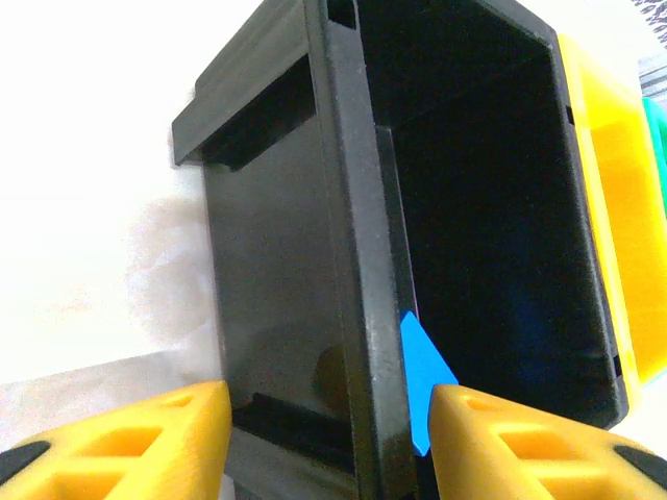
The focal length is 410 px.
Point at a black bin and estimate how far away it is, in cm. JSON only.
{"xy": [378, 216], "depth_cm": 7.4}
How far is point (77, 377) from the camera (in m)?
0.11
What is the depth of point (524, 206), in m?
0.15
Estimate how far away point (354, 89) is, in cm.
7.7
